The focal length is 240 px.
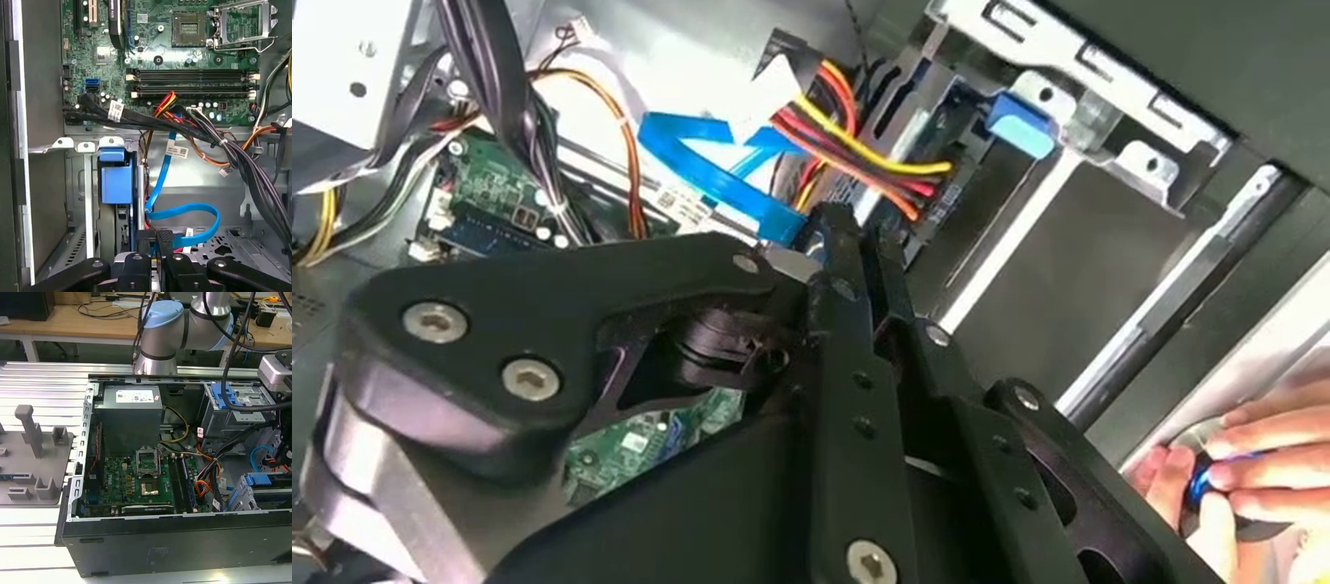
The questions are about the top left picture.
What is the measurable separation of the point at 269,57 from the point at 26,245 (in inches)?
13.33

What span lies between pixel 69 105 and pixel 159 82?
0.115m

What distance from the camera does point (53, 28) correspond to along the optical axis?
0.270 m

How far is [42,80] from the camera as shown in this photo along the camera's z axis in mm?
233

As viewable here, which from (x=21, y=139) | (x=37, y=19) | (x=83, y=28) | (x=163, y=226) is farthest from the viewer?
(x=163, y=226)

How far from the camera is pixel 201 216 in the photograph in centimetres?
33.6

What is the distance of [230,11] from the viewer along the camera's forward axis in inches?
11.77

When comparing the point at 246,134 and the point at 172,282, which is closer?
the point at 172,282

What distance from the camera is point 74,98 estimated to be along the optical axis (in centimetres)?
30.2

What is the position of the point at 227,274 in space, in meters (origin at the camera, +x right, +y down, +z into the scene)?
(0.035, 0.056, 0.104)

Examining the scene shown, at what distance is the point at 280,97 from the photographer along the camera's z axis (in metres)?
0.317

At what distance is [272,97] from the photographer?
316 mm

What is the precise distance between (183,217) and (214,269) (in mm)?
232

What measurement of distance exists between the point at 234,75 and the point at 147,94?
0.362 ft

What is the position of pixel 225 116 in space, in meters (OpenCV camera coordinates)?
(0.101, -0.038, 0.309)

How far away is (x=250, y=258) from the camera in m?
0.259

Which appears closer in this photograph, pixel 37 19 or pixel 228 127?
pixel 37 19

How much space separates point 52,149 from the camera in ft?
0.565

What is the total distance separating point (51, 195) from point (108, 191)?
0.120 meters

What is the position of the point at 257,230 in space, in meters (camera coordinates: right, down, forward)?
(0.144, 0.110, 0.314)

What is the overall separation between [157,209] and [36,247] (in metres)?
0.170

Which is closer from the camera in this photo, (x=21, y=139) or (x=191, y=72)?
(x=21, y=139)

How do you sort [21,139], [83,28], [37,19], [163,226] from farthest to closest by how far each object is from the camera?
[163,226], [83,28], [37,19], [21,139]
